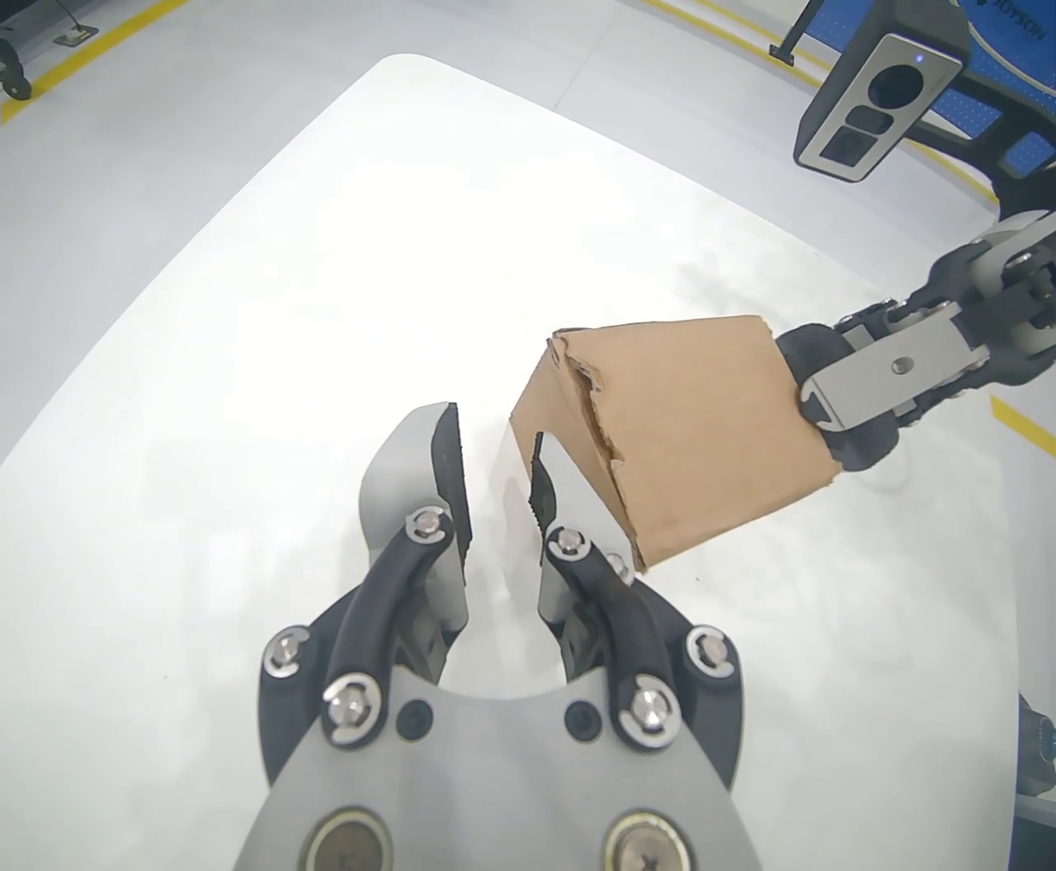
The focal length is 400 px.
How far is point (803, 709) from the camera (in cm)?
19.2
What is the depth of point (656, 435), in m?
0.127
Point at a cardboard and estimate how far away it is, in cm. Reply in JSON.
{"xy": [683, 425], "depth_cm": 12.9}
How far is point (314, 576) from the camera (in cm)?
16.7
